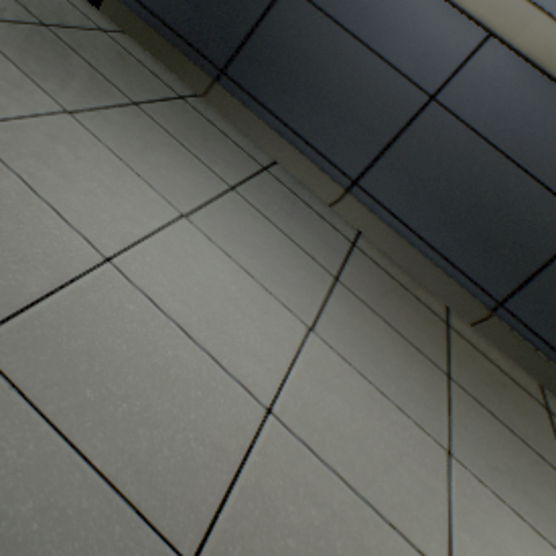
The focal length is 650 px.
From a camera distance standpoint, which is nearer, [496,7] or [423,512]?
[423,512]

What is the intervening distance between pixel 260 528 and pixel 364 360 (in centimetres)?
92

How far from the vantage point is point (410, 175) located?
3.01 meters

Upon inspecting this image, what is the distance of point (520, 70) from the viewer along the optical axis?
9.17 feet

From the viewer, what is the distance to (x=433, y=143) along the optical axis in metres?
2.95

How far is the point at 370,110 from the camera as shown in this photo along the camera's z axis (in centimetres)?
296

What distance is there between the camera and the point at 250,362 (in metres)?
1.61

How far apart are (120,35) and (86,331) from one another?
2181mm

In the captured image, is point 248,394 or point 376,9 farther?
point 376,9

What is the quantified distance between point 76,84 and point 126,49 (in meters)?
0.81

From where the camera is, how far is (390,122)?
2.96 m

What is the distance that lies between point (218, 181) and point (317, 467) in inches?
47.5

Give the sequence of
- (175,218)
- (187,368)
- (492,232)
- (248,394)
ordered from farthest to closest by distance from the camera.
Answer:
1. (492,232)
2. (175,218)
3. (248,394)
4. (187,368)

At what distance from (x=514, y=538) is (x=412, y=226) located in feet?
4.92

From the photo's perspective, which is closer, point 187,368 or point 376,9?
point 187,368

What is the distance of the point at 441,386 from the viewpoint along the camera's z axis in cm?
234

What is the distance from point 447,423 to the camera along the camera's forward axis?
7.04 feet

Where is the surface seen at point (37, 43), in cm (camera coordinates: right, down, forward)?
(-88, -86, 219)

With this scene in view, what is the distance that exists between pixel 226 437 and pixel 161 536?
0.31m

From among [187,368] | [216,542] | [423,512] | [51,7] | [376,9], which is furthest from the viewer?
[376,9]

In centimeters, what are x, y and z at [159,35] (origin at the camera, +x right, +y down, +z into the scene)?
(-59, -119, 303)

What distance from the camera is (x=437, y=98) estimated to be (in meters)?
2.89

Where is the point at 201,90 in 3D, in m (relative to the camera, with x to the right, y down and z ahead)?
(-0.38, -0.92, 3.07)
